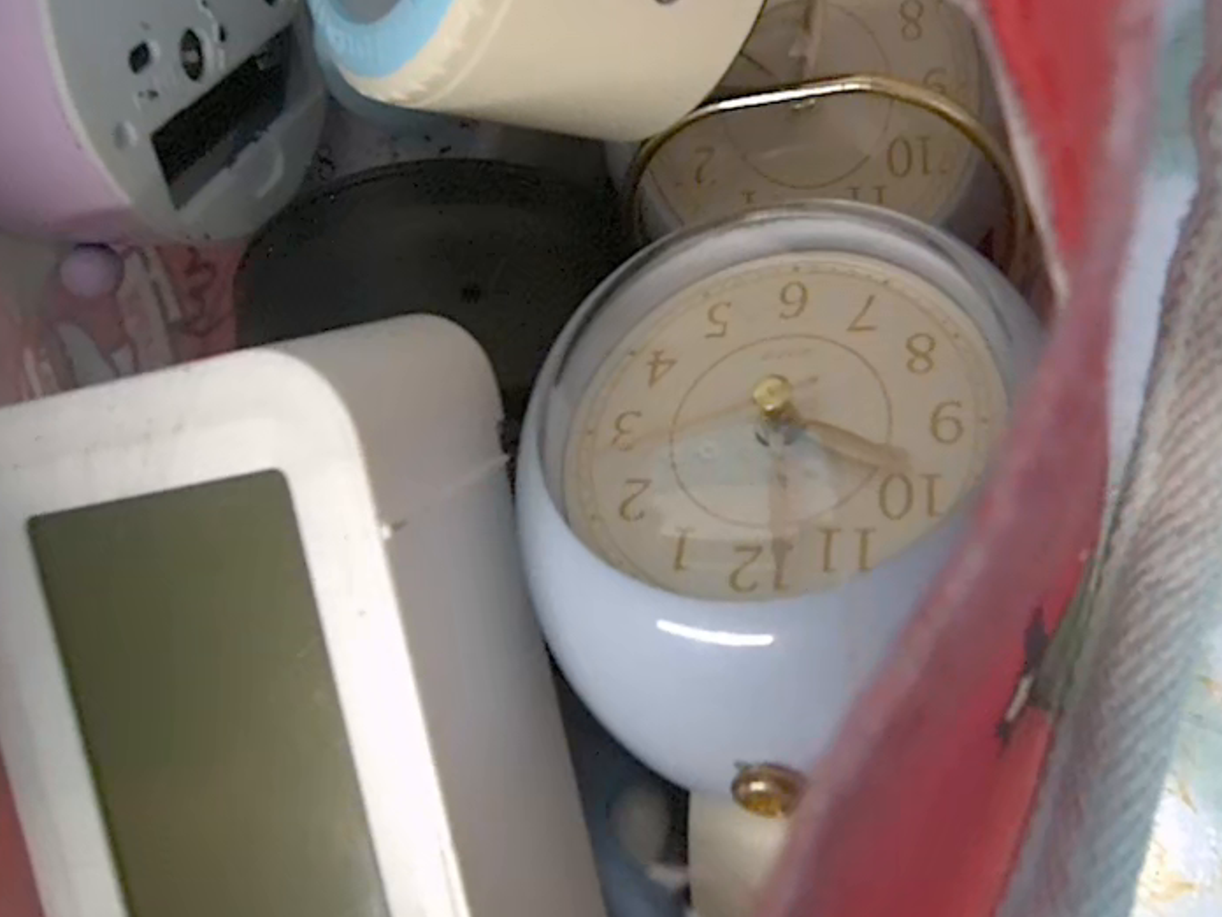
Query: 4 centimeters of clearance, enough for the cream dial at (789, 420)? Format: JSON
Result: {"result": false}
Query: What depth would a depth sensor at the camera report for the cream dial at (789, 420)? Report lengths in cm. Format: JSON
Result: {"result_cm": 17.3}
